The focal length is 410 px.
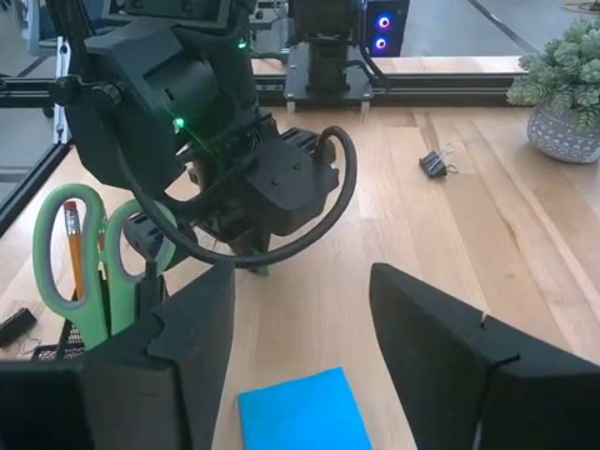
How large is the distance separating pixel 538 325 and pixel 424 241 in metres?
0.115

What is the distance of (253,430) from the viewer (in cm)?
25.9

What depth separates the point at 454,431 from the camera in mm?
72

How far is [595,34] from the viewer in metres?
0.422

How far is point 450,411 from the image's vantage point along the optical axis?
0.238 ft

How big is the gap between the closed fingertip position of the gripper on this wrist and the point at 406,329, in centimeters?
3.2

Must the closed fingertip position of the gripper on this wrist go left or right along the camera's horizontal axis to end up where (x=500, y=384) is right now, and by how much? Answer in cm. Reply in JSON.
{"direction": "right", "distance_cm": 2.8}

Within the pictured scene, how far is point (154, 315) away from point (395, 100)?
59.6 centimetres

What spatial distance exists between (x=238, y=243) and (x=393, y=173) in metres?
0.254

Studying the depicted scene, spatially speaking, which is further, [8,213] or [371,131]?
[371,131]

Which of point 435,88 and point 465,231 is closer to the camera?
point 465,231

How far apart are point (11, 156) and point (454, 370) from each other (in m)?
2.341

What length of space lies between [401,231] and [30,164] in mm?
2009

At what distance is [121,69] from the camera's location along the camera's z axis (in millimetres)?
177

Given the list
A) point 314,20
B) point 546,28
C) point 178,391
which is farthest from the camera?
point 546,28

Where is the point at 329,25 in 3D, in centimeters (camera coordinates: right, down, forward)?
(3.7, -25.4, 51.7)

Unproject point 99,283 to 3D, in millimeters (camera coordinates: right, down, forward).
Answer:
(-111, 32, 213)

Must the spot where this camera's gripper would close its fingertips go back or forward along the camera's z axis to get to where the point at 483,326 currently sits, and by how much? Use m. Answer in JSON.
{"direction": "back", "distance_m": 0.034}

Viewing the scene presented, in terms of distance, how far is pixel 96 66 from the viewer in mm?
183

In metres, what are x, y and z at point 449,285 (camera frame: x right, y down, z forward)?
(0.129, 0.053, 0.363)

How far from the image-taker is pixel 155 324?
0.069 meters

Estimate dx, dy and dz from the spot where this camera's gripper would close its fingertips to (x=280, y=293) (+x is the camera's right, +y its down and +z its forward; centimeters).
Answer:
(-1.9, 4.1, 24.4)

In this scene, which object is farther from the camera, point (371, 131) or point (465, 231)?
point (371, 131)

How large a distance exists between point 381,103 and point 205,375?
1.939 ft

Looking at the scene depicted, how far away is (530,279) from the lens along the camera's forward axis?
36.9cm

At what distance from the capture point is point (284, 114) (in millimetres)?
593

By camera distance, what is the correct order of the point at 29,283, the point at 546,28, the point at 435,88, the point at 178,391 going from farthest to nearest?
the point at 546,28 > the point at 435,88 > the point at 29,283 > the point at 178,391
